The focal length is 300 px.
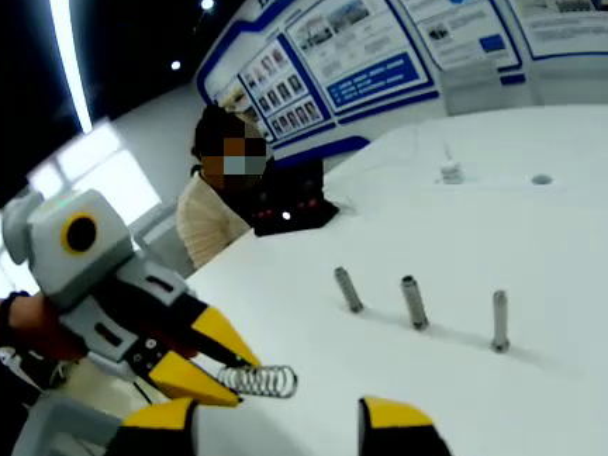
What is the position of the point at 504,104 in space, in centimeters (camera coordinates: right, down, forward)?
(121.8, -78.0, 137.9)

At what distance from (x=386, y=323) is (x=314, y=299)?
0.123 meters

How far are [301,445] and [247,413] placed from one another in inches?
3.16

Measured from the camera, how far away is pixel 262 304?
0.434 metres

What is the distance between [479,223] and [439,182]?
7.32 inches

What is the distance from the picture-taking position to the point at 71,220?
0.439ft

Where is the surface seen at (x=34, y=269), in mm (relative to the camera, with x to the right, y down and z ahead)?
(-169, 20, 127)

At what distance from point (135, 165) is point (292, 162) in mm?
2304

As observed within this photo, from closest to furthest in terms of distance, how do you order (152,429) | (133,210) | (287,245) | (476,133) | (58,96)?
(152,429) → (287,245) → (476,133) → (58,96) → (133,210)

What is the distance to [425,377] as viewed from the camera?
20.5 centimetres

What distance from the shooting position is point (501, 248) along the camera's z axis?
289 millimetres

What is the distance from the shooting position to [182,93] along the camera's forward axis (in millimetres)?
4169

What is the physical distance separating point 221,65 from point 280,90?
1118mm

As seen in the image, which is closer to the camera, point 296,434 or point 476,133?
point 296,434

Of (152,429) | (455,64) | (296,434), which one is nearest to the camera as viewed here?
(152,429)

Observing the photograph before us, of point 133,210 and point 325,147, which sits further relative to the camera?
point 133,210

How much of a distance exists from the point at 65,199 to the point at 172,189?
4.460 metres

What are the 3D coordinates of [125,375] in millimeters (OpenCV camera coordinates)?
(-99, 80, 128)

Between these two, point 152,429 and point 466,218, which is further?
point 466,218

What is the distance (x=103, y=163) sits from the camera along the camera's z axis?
3534 millimetres

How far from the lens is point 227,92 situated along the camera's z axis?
3.791 m

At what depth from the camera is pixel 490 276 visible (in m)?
0.264

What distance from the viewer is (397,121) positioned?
238.7 centimetres
